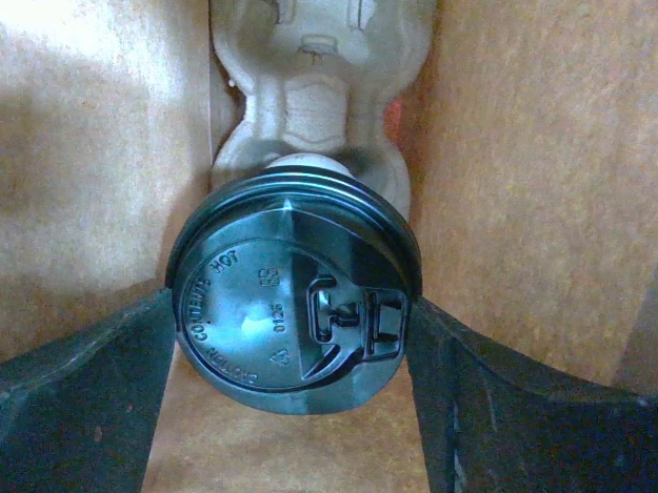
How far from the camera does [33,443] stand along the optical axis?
0.069 metres

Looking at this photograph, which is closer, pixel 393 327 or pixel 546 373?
pixel 546 373

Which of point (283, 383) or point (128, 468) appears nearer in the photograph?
point (128, 468)

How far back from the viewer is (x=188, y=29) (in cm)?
15.5

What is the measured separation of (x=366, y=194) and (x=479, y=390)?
0.225 feet

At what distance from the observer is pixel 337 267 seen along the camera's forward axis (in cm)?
13.4

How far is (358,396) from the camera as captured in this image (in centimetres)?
14.9

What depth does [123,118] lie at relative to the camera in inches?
4.90

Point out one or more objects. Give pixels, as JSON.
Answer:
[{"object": "bag", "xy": [318, 82]}]

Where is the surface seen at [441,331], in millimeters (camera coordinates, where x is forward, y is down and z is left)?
(108, 20, -26)

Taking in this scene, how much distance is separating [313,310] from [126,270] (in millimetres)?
58

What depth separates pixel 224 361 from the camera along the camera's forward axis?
5.85 inches

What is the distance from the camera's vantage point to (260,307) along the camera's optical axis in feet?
0.463

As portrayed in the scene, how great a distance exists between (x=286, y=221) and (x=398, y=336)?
0.050 meters

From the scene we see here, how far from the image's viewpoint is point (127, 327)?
10.7cm

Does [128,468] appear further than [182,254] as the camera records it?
No

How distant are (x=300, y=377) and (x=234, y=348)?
2.4 cm

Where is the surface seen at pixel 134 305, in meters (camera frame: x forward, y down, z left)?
(0.123, 0.016, 0.054)
